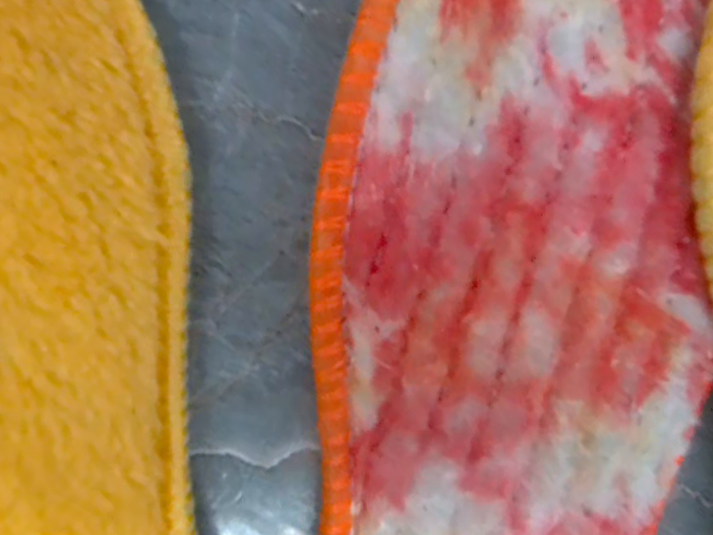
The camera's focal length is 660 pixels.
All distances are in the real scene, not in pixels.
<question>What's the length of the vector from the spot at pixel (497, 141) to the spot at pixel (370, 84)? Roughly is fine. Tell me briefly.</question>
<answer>Just about 2 cm.</answer>
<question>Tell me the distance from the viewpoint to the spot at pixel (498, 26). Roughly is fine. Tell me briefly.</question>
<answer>Roughly 10 cm.</answer>
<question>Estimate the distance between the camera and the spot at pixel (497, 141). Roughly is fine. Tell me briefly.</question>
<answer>Somewhere near 10 cm.</answer>
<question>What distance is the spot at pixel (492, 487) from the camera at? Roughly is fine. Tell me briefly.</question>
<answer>Approximately 11 cm.</answer>
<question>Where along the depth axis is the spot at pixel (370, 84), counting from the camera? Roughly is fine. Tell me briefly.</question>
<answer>Estimated at 10 cm.</answer>
